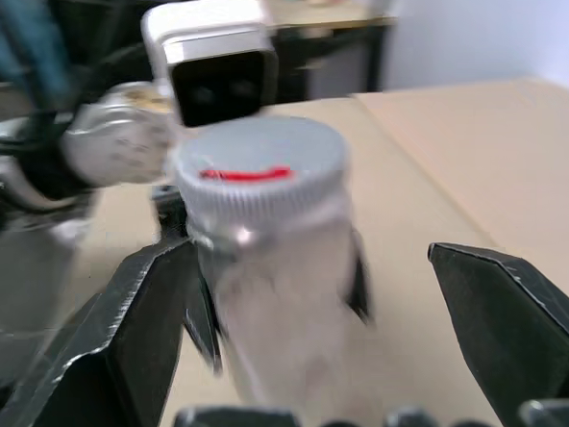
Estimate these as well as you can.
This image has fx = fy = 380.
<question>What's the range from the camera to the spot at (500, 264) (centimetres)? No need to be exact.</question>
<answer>8 centimetres from the camera.</answer>
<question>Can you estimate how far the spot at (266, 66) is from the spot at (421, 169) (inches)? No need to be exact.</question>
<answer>Just about 14 inches.</answer>
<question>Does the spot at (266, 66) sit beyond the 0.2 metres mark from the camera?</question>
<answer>No</answer>
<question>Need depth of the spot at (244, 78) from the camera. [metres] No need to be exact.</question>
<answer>Roughly 0.15 metres.</answer>
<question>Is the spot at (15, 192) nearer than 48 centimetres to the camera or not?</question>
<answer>Yes</answer>
